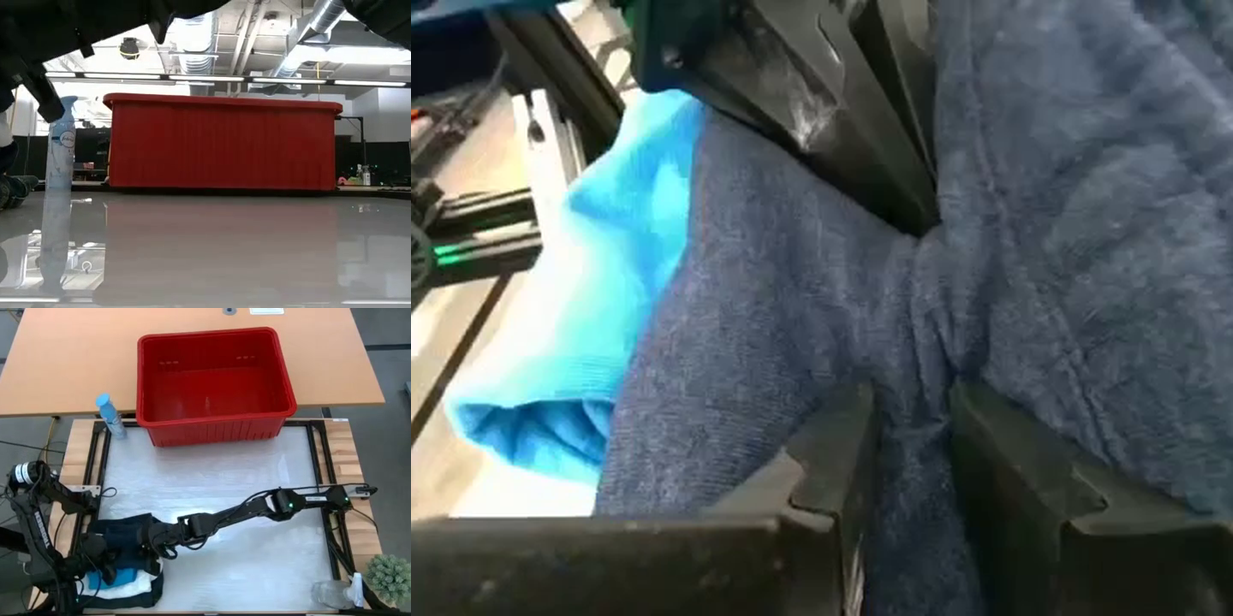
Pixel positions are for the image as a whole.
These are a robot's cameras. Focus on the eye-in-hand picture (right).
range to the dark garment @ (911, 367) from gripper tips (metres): 0.010
